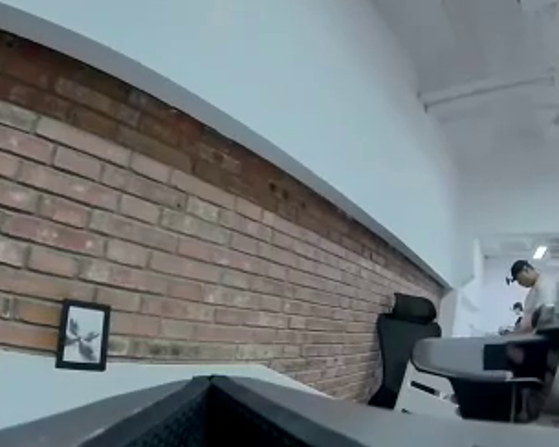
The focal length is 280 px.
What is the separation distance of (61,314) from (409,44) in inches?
113.15

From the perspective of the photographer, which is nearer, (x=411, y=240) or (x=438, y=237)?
(x=411, y=240)

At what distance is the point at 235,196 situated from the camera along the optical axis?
86.0 centimetres

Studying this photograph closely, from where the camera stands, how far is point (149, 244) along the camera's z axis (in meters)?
0.635

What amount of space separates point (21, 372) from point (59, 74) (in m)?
0.668

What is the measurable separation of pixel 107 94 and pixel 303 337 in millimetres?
1092

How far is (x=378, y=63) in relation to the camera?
5.225 feet

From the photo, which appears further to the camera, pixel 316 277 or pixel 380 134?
pixel 380 134

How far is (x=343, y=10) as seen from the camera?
133.6cm

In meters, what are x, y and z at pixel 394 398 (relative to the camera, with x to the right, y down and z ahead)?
(0.705, 0.973, 1.435)

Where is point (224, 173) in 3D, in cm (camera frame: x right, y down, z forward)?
(-16.4, -15.7, 83.2)

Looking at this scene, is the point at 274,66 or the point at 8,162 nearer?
the point at 8,162

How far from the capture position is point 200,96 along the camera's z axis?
61.5cm

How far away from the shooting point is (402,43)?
2129mm

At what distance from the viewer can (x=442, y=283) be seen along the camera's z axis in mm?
2808

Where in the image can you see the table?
(28, 389)

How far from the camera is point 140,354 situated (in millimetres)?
593

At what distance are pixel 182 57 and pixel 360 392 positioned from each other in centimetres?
183.9
